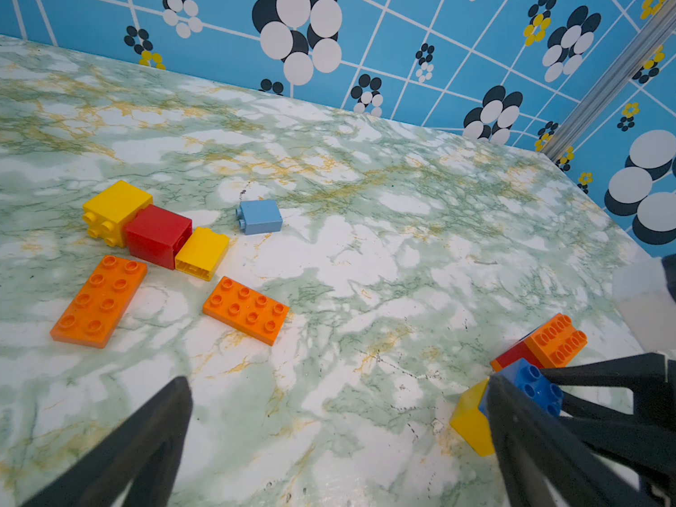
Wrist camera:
Compute the lateral displacement of the yellow brick at pixel (116, 211) from the center of the fingertips. (Unit: centimetres) 18.1 centimetres to the left
Which is the closer one to the gripper tips, the red plastic cube or the orange studded block? the red plastic cube
If I'm looking through this camera, how far away is the yellow brick at pixel (116, 211), in centimetres? 25.2 centimetres
Teleop check — nudging the hand 10 centimetres forward, would it still be short of the pale blue brick at pixel (260, 217)? yes
